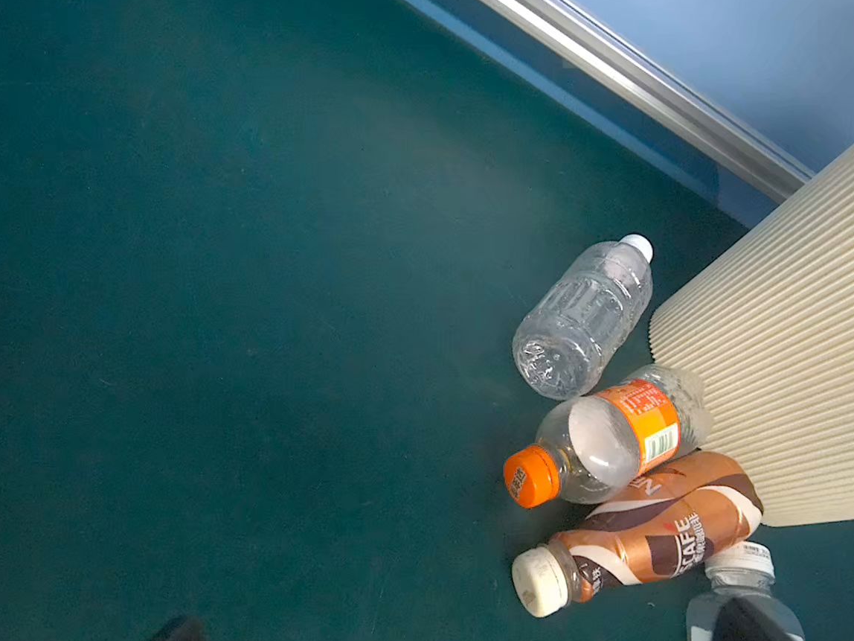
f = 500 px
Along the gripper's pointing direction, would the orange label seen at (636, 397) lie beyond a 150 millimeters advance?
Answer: yes
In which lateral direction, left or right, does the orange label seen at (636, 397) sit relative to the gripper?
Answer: right
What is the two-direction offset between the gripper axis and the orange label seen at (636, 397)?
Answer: 120 millimeters to the right, 85 millimeters down
